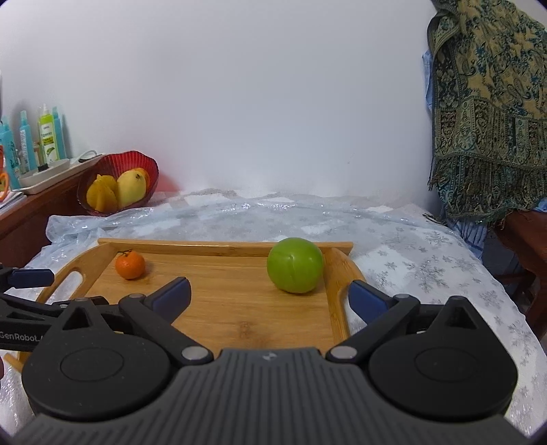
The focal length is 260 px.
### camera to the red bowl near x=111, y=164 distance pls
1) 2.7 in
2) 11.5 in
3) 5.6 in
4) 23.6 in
4)

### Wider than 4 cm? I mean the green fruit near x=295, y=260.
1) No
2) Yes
2)

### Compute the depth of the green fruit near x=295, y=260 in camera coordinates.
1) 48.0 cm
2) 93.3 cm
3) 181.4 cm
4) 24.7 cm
4)

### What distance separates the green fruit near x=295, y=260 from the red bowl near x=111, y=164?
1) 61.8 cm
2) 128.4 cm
1)

